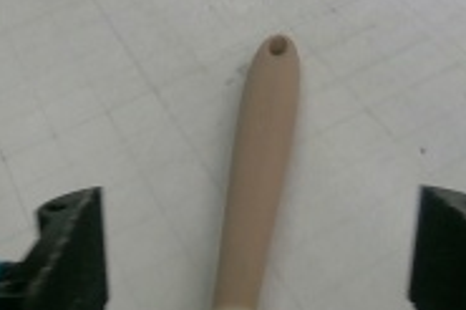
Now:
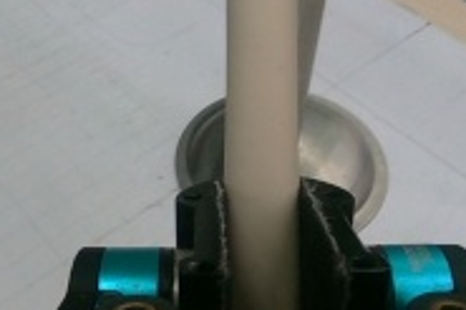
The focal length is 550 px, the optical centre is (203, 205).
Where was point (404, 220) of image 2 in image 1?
out of view
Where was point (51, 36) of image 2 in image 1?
out of view
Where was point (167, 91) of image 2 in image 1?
out of view
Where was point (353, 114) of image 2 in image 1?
out of view
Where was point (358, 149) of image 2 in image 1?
out of view
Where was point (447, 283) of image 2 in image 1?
on the gripper
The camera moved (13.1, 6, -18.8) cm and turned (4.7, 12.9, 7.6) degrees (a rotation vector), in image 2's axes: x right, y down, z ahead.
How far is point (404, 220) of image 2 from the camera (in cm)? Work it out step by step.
In image 1: out of view, so can't triangulate
Estimated depth ≈ 36.0 cm
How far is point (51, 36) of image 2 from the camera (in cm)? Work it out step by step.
In image 1: out of view, so can't triangulate
Estimated depth ≈ 47.1 cm
